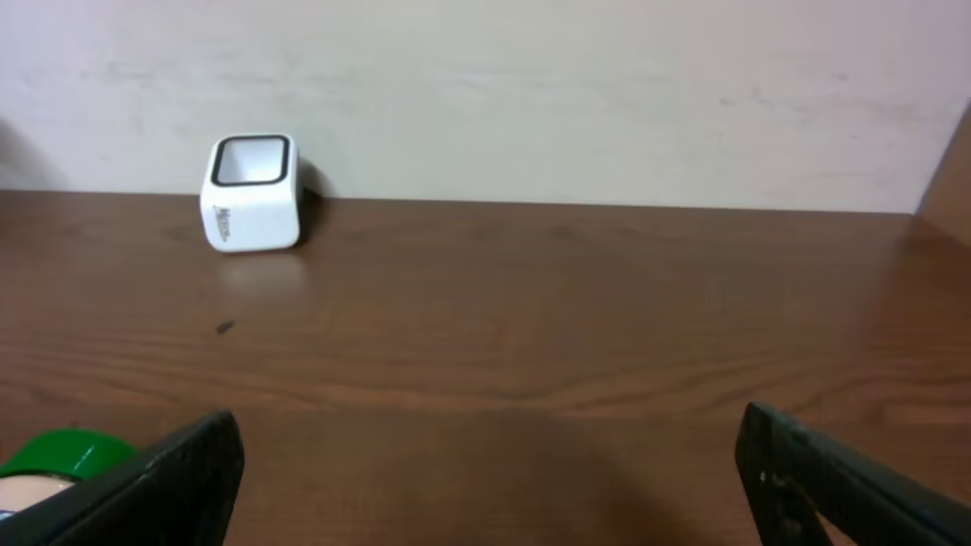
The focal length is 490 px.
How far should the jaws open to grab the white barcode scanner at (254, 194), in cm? The white barcode scanner at (254, 194): about 9.0 cm.
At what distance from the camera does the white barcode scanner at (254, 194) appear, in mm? The white barcode scanner at (254, 194) sits about 468 mm away.
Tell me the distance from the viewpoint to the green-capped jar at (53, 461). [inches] Its depth is about 8.1 in.
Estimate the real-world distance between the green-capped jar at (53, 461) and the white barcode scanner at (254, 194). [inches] About 12.0 in, straight-line.
